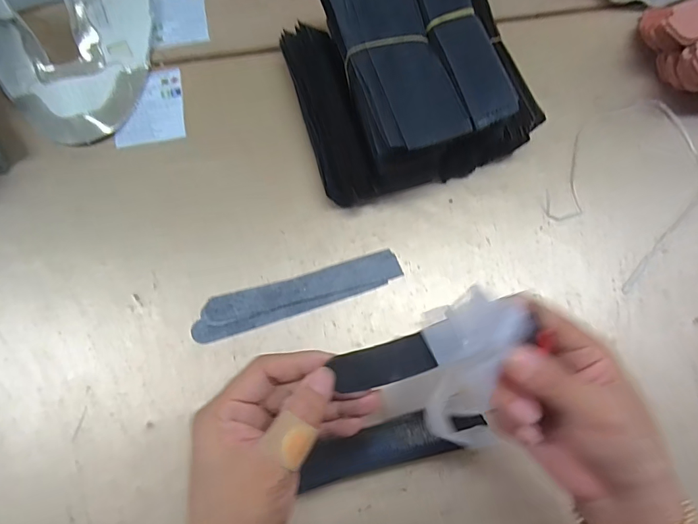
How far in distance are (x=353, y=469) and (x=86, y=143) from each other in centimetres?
40.1

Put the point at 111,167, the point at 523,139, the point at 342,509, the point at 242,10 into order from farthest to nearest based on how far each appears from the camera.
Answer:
the point at 242,10 > the point at 111,167 > the point at 523,139 > the point at 342,509

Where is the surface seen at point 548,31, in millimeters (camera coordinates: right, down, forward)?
(218, -251, 474)

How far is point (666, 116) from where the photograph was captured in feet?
1.438

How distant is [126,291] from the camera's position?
39.9cm

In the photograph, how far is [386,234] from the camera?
412 millimetres

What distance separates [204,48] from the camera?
0.474 m

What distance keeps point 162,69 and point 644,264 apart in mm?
520

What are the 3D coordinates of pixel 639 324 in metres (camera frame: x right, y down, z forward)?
(0.256, 0.055, 0.383)

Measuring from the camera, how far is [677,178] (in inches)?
16.63

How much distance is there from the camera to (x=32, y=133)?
0.445 meters

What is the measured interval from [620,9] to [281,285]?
0.473m

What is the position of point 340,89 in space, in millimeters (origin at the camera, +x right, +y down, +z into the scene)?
(-8, -162, 410)

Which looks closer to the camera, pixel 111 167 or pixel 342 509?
pixel 342 509

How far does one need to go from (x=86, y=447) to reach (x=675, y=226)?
557 millimetres

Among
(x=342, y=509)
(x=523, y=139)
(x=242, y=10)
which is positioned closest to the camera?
(x=342, y=509)

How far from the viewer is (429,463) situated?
0.348m

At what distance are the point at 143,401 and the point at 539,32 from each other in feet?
1.775

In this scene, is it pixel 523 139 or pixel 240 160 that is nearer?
pixel 523 139

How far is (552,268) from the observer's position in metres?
0.399

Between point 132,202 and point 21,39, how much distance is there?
0.202 m

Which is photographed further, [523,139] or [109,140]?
[109,140]

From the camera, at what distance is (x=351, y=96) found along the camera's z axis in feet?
1.328
